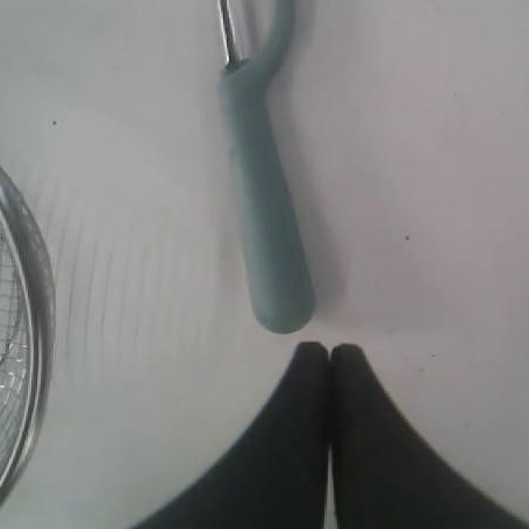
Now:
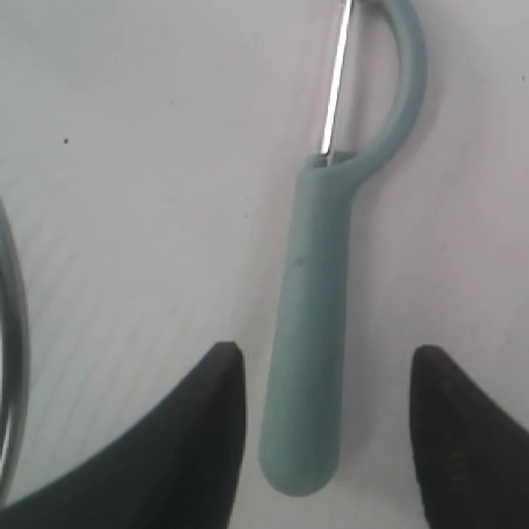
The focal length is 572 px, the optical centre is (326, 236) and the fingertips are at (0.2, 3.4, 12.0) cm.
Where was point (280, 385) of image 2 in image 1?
[250, 251]
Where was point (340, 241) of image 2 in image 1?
[262, 128]
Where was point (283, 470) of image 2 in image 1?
[271, 314]
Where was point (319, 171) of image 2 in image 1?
[229, 77]
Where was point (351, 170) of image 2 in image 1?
[254, 68]
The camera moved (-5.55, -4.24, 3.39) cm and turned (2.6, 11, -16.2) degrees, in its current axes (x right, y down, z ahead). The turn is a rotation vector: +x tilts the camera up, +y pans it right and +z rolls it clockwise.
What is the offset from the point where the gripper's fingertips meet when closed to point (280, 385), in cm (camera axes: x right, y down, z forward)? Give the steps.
Same point in image 1: (250, 251)
Lens distortion: small
Corrected for the turn = (250, 251) rotated by (-2.6, -11, 16.2) degrees = (130, 239)
Disparity in x = 130 - 280 = -150 px
Pixels from centre = 130 - 326 = -196 px
Depth = (focal length · move right - pixels from centre · move ahead) / disparity = (572 · (-5.55) - (-196) · 3.39) / (-150) = (-3174.6 - (-664.44)) / (-150) = -2510.16 / (-150) = 16.7 cm
Right of the camera = (x - centre x) · depth / focal length = (280 - 326) · 16.7 / 572 = -1.3 cm
Down from the camera = (y - centre y) · depth / focal length = (385 - 236) · 16.7 / 572 = 4.4 cm
From the fingertips = (right, down, depth) - fingertips = (-1.3, 4.4, 16.7) - (0.2, 3.4, 12.0) = (-1.5, 1.0, 4.7) cm
Would closing now pinch that exact spot? no
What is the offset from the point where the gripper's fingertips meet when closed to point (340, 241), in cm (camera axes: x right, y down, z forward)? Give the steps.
Same point in image 1: (262, 128)
Lens distortion: small
Corrected for the turn = (262, 128) rotated by (-2.6, -11, 16.2) degrees = (180, 121)
Disparity in x = 180 - 340 = -160 px
Pixels from centre = 180 - 326 = -146 px
Depth = (focal length · move right - pixels from centre · move ahead) / disparity = (572 · (-5.55) - (-146) · 3.39) / (-160) = (-3174.6 - (-494.94)) / (-160) = -2679.66 / (-160) = 16.7 cm
Right of the camera = (x - centre x) · depth / focal length = (340 - 326) · 16.7 / 572 = 0.4 cm
Down from the camera = (y - centre y) · depth / focal length = (241 - 236) · 16.7 / 572 = 0.1 cm
From the fingertips = (right, down, depth) - fingertips = (0.4, 0.1, 16.7) - (0.2, 3.4, 12.0) = (0.2, -3.3, 4.7) cm
Would closing now pinch that exact spot? no
